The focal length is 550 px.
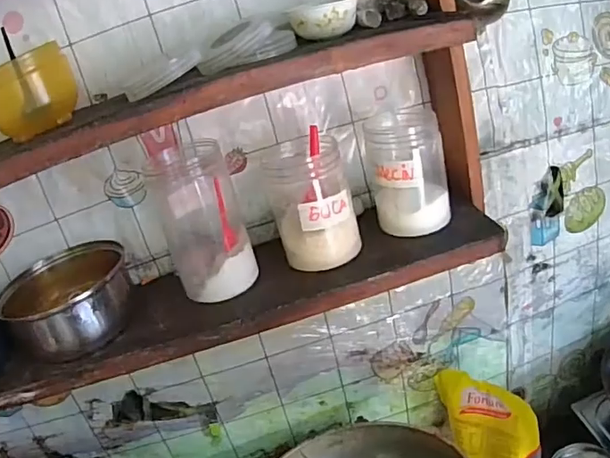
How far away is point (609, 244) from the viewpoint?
2.831ft

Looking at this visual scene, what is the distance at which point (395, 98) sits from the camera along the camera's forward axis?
0.688 m

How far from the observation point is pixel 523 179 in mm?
779

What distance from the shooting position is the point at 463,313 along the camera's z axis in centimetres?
84.1

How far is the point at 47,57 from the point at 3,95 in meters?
0.061

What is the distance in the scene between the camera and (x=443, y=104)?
0.650 m

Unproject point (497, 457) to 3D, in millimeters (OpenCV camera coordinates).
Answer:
(322, 360, 797)

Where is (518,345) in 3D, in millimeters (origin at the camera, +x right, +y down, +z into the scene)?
(379, 195, 896)

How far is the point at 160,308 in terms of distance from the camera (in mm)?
633

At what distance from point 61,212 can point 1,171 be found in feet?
0.629

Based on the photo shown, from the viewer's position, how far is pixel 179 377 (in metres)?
0.766

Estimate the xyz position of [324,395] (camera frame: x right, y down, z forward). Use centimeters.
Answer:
(3.3, 26.1, 83.9)

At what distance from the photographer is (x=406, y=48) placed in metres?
0.500

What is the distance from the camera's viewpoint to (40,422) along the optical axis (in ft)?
2.427
